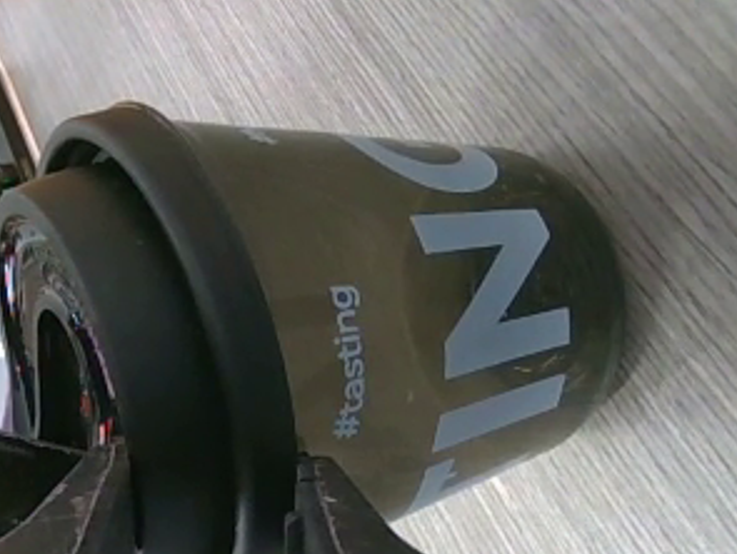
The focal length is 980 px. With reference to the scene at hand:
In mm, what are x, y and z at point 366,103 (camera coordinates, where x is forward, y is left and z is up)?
(267, 1, 46)

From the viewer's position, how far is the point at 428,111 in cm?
24.6

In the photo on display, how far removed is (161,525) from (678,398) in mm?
106

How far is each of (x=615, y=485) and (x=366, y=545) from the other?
0.121 metres

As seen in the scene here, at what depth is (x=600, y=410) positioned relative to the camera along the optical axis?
211 millimetres

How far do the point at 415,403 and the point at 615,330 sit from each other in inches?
2.16

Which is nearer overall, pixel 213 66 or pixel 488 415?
pixel 488 415

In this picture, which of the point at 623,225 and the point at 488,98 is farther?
the point at 488,98

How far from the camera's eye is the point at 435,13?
24.0 cm

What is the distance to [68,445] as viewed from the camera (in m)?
0.182

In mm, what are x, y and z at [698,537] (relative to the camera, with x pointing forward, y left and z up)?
(194, -63, -51)

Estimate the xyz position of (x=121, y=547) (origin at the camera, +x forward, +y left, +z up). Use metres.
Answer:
(0.115, 0.030, -0.033)

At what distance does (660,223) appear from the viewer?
7.64 inches

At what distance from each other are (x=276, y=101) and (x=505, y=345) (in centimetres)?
15.4

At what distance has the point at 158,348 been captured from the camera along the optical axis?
5.29 inches

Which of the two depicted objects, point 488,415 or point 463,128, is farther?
point 463,128

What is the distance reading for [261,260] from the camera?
144 mm

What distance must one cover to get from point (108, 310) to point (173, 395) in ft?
0.049

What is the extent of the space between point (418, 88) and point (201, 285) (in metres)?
0.128

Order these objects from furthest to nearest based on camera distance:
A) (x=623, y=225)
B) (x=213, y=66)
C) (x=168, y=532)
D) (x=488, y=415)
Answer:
(x=213, y=66)
(x=623, y=225)
(x=488, y=415)
(x=168, y=532)

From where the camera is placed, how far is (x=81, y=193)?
0.146 metres

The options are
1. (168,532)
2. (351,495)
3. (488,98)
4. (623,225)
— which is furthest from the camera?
(488,98)

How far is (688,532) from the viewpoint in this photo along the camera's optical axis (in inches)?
7.70
